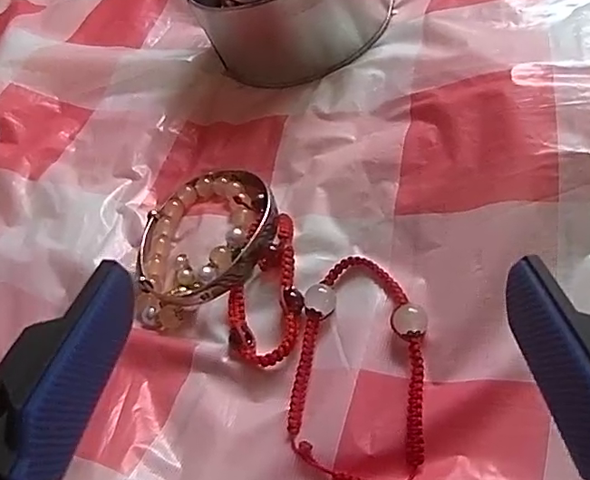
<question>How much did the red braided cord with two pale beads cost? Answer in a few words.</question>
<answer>Can't tell from the photo.</answer>
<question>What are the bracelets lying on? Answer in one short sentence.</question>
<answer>The bracelets are lying on a red and white checked plastic sheet.</answer>
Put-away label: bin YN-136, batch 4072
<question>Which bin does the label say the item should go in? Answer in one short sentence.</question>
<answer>The label says it should go in bin YN-136.</answer>
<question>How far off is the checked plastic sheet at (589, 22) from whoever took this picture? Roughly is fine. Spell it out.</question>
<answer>Nineteen centimetres.</answer>
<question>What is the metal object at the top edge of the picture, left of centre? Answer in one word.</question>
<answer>Container</answer>
